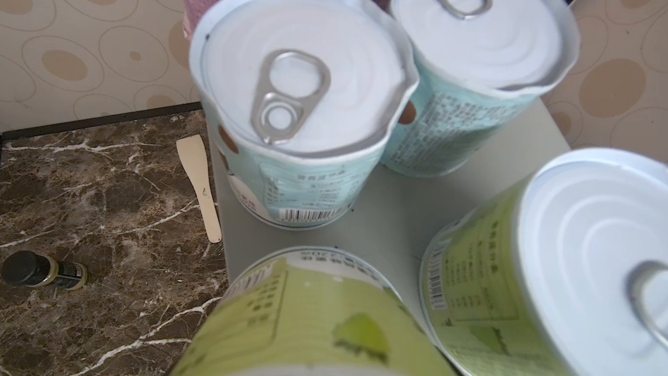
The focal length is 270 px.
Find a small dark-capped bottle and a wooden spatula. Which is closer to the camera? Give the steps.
Small dark-capped bottle: pixel (30, 268), depth ≈ 34.4 cm
Wooden spatula: pixel (191, 150), depth ≈ 53.0 cm
Depths: 34.4 < 53.0
Closer to the camera: small dark-capped bottle
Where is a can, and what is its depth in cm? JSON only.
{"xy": [560, 277], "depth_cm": 7.4}
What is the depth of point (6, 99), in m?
0.480
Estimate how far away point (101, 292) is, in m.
0.437
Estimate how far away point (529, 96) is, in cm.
9.7
